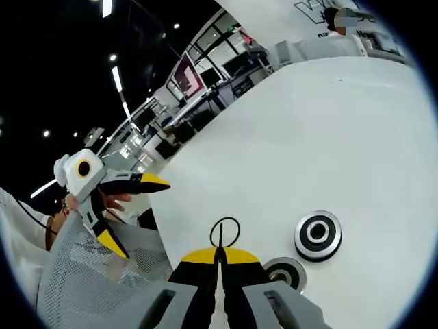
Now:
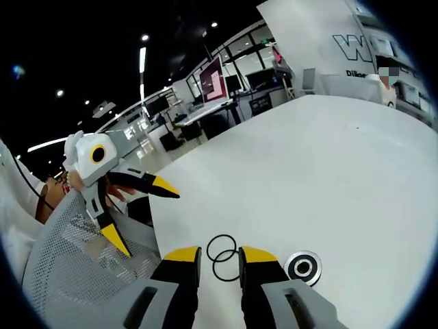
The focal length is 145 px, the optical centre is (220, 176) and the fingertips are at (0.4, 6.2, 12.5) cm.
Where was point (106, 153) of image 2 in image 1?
[91, 166]
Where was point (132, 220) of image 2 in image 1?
[137, 228]
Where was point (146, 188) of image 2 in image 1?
[137, 189]
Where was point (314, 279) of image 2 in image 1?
[334, 244]
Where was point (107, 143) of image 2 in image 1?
[90, 156]
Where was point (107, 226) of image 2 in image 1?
[101, 233]
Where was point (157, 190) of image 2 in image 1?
[147, 186]
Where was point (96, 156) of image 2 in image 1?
[82, 171]
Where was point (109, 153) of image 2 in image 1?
[94, 165]
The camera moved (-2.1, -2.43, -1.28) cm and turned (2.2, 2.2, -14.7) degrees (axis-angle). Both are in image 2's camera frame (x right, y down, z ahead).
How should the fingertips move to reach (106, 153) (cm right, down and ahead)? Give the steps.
In image 1: (91, 166)
Lens distortion: too large to triangulate
Depth ≈ 17.0 cm
Right of the camera ≈ -17.5 cm
Down from the camera ≈ -3.5 cm
Offset = (right, down, depth) − fingertips = (-17.5, -3.5, 17.0) − (0.4, 6.2, 12.5) = (-17.9, -9.7, 4.5) cm
Between the fingers? no
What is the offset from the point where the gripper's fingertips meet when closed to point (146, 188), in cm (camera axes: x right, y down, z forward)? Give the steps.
In image 1: (137, 189)
Lens distortion: too large to triangulate
Depth ≈ 21.6 cm
Right of the camera ≈ -12.1 cm
Down from the camera ≈ 2.0 cm
Offset = (right, down, depth) − fingertips = (-12.1, 2.0, 21.6) − (0.4, 6.2, 12.5) = (-12.5, -4.2, 9.1) cm
Between the fingers? no
